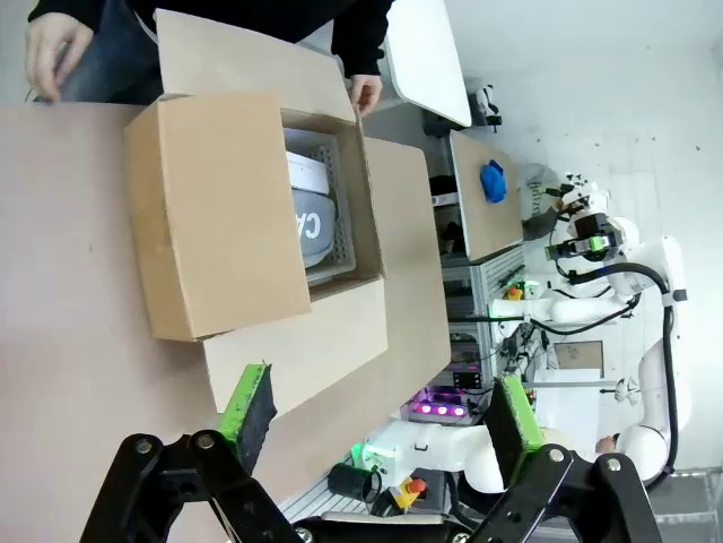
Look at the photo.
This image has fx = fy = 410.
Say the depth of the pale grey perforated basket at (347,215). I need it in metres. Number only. 0.658
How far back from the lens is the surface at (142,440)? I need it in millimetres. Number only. 92
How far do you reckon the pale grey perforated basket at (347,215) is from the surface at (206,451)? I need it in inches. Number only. 23.1
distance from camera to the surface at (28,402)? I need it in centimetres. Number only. 30.5
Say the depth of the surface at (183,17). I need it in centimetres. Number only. 37.9
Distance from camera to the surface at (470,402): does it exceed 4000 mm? Nope
